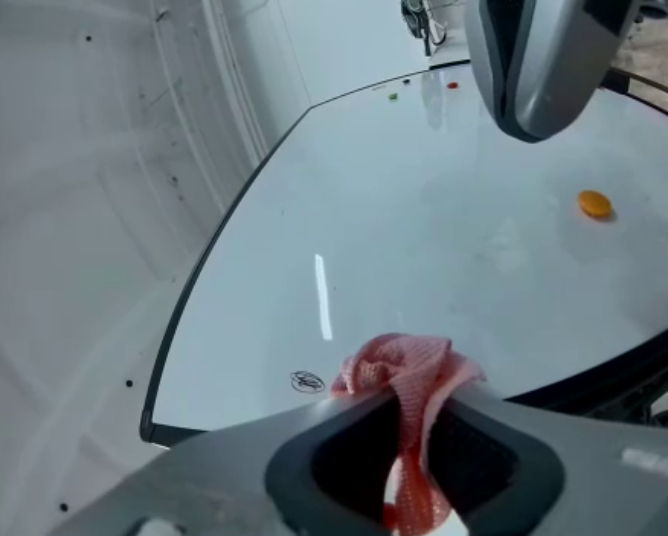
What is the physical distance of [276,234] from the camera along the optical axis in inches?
11.29

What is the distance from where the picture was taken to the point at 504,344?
0.098 meters

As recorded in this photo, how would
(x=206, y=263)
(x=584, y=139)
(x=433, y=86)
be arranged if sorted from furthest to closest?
(x=433, y=86) → (x=206, y=263) → (x=584, y=139)

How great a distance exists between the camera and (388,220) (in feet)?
0.683

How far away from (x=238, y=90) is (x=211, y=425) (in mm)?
2924

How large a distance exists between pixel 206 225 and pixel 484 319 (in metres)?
3.137

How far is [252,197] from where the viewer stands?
0.422m

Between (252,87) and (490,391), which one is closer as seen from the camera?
(490,391)

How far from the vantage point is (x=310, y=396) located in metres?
0.137

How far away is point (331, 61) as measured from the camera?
2124mm

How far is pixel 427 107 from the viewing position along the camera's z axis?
39.9cm

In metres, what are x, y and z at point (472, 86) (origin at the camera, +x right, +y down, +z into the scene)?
(0.319, -0.478, 0.426)

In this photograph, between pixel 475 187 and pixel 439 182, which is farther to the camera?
pixel 439 182

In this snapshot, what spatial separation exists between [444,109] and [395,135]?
13.8 cm

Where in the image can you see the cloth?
(404, 367)

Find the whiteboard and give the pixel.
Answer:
[488, 257]

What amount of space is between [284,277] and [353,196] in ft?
0.398

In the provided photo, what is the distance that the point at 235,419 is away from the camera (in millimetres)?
152

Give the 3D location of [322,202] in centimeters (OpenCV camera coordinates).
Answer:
(-1.6, -8.2, 28.8)
